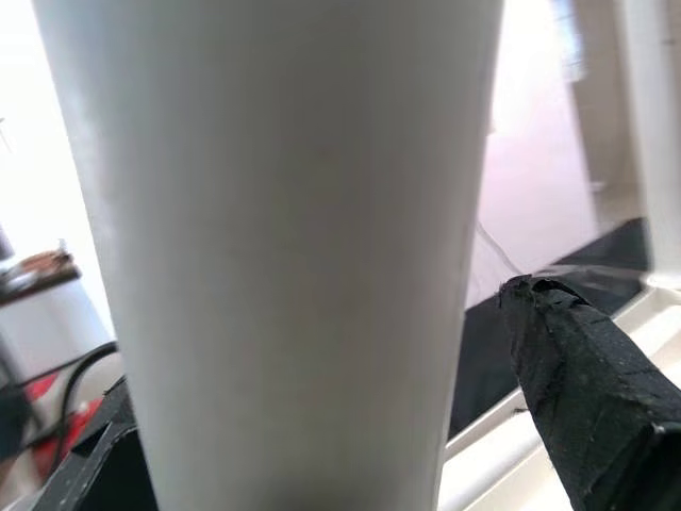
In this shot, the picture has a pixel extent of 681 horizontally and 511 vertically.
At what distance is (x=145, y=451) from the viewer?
0.206 ft

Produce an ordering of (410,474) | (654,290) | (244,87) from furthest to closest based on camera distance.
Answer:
1. (654,290)
2. (410,474)
3. (244,87)

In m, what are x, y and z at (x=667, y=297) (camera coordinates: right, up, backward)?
(0.303, -0.038, -0.390)

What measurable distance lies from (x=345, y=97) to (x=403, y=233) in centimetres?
1.9

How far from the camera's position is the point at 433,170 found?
0.179ft

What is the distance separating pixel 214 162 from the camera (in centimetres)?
4.9

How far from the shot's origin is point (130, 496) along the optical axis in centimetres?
6.3

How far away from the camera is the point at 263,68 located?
0.046 metres

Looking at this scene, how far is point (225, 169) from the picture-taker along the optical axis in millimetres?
49

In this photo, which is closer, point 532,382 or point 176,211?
point 176,211

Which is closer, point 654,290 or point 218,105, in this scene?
point 218,105

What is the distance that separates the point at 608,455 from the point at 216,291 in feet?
0.199

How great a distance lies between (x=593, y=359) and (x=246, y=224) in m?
0.058

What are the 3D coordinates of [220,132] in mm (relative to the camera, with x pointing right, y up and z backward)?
(-14, 14, -48)

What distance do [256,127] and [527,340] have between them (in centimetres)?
6.8

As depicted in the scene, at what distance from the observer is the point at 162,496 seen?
0.063 metres

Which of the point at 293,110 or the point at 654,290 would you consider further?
the point at 654,290

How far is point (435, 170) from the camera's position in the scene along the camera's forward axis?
55 millimetres

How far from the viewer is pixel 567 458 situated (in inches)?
2.81

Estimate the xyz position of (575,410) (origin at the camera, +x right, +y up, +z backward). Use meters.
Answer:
(0.038, -0.025, -0.069)

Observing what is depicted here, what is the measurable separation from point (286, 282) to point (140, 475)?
4.1cm

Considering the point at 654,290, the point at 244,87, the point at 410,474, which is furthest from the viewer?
the point at 654,290
